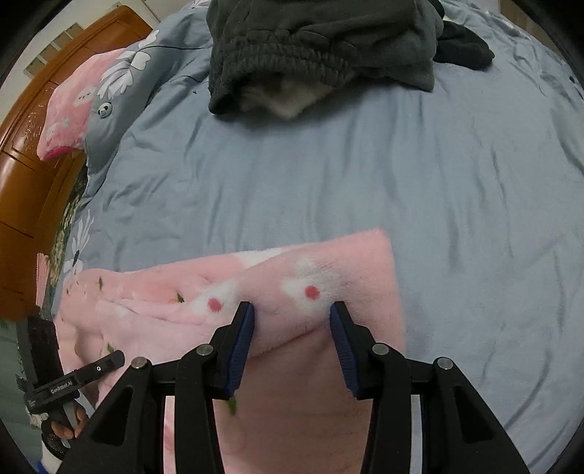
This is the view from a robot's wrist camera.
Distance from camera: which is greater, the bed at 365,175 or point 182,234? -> point 182,234
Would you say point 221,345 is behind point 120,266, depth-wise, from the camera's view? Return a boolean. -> false
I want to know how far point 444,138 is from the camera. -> 0.137 metres
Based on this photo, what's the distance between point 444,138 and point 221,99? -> 0.225 metres
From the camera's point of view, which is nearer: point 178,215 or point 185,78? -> point 178,215
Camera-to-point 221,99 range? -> 0.196 metres
